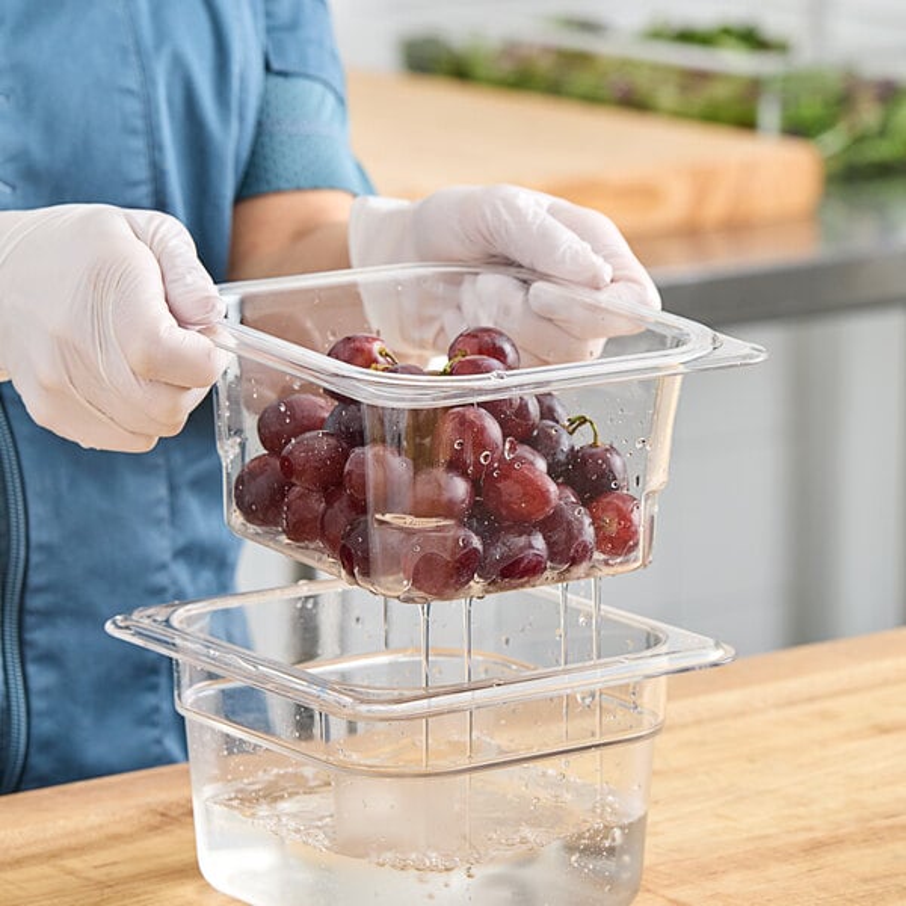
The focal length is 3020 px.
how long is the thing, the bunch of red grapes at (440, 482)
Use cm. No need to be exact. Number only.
13
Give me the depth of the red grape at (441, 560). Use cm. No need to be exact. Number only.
100
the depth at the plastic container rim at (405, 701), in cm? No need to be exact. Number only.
103
